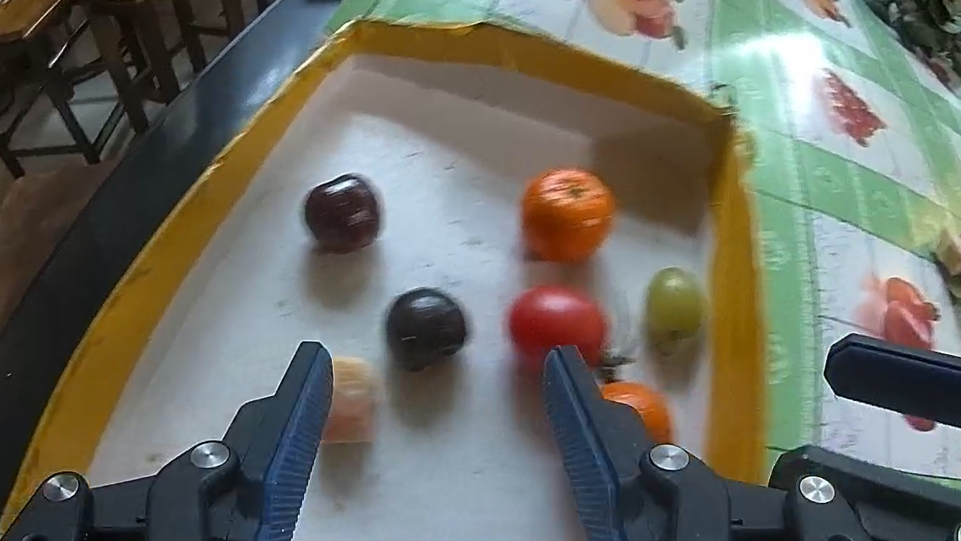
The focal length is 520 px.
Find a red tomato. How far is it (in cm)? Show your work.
Location: (548, 317)
Endpoints: (509, 329), (605, 322)
Size in pixels = √((605 − 509)² + (329 − 322)²) = 96 px
True size ≈ 3.1 cm
Depth = focal length × true size ÷ size in pixels = 520 × 3.1 ÷ 96 = 16.8 cm
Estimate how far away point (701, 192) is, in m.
0.221
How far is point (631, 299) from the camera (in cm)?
19.4
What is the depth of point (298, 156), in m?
0.219
